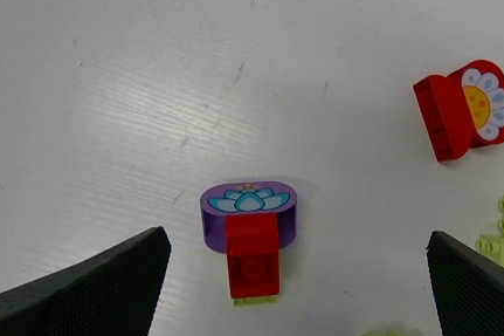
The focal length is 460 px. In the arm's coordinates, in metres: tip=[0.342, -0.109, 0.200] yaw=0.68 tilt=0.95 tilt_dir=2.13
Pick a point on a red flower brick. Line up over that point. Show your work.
Red flower brick: pixel (465, 110)
Spot straight below the gripper: (269, 224)
Offset right in the image ≈ 0.141 m
Offset up in the image ≈ 0.081 m
Image right, in the arm's axes = (cos(yaw), sin(yaw)) = (cos(0.68), sin(0.68)) = (0.778, 0.629)
Image up, in the arm's axes = (-sin(yaw), cos(yaw)) = (-0.629, 0.778)
Move = offset right × image right + offset up × image up = 0.141 × (0.778, 0.629) + 0.081 × (-0.629, 0.778) = (0.059, 0.152) m
New position = tip + move = (0.342, -0.109) + (0.059, 0.152) = (0.401, 0.043) m
Distance to move = √(0.059² + 0.152²) = 0.163 m
Lined up before the move (within 0.02 m)? 0.163 ≥ 0.02, so no
